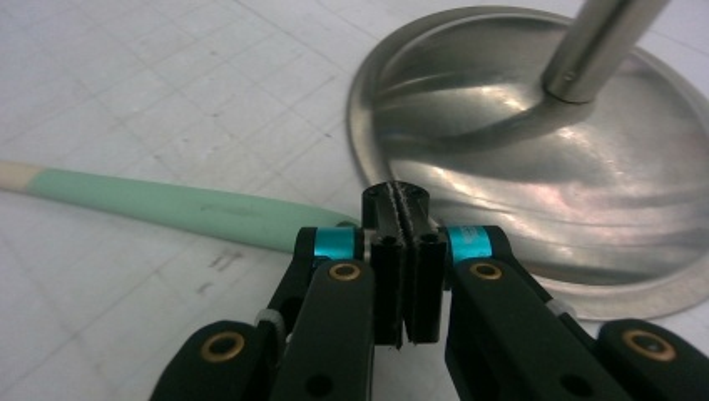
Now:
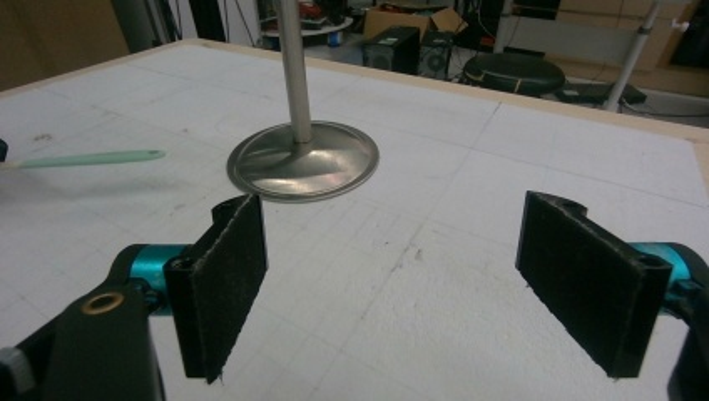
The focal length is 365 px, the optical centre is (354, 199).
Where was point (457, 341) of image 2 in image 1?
out of view
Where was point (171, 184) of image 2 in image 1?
[208, 160]
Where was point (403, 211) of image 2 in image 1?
out of view
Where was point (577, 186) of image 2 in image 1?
out of view
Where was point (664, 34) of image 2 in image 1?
out of view
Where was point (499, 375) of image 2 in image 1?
out of view
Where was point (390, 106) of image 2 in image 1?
out of view
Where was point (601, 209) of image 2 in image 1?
out of view
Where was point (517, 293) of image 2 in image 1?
out of view
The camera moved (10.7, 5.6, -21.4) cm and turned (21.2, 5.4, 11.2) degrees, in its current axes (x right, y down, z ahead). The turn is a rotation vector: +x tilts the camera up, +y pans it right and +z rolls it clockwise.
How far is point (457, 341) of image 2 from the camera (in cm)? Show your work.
Match in image 1: out of view, so can't triangulate
Estimated depth ≈ 20.4 cm
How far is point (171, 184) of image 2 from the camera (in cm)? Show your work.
Match in image 1: (208, 160)
Lens distortion: small
With the camera's turn undone = (208, 160) rotated by (-21.2, -5.4, -11.2) degrees = (167, 334)
Disparity in y = 334 − 184 = 150 px
Pixels from centre = 334 − 199 = 135 px
Depth = (focal length × move down − pixels from centre × move ahead) / disparity = (365 × 5.6 − 135 × (-21.4)) / 150 = (2044 − (-2889)) / 150 = 4933 / 150 = 32.9 cm
